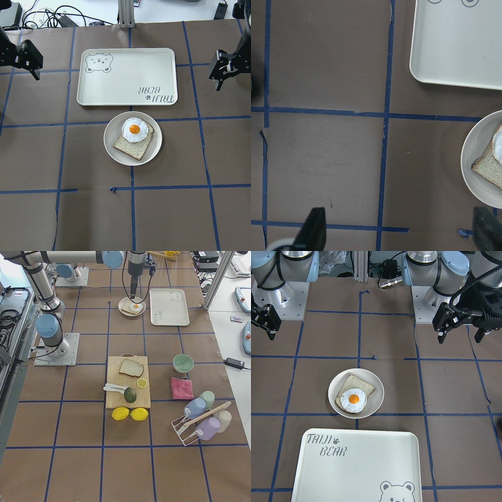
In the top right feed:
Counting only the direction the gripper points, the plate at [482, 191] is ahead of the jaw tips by 32.0 centimetres.
